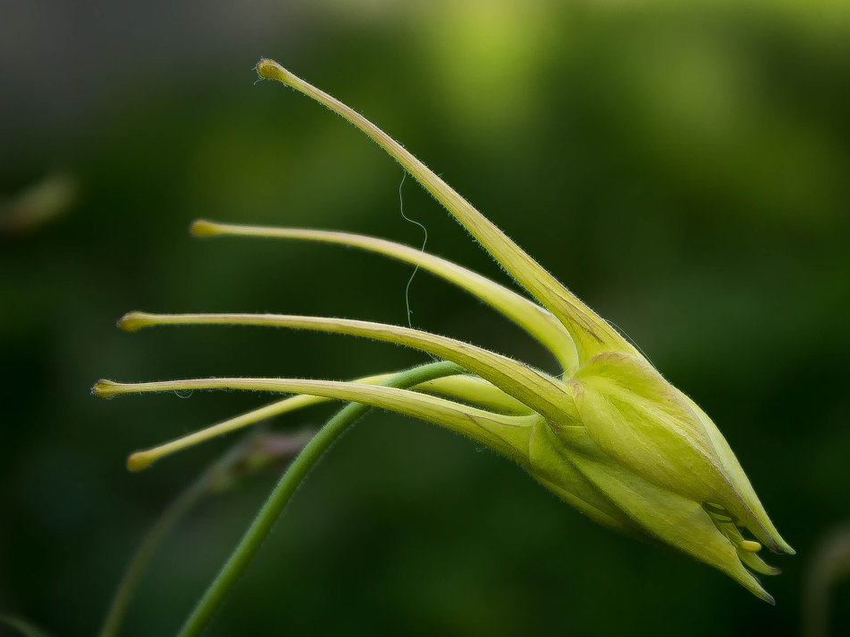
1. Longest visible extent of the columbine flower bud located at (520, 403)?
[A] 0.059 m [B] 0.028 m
A
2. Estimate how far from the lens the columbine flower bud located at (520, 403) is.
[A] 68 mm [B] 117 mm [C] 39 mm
B
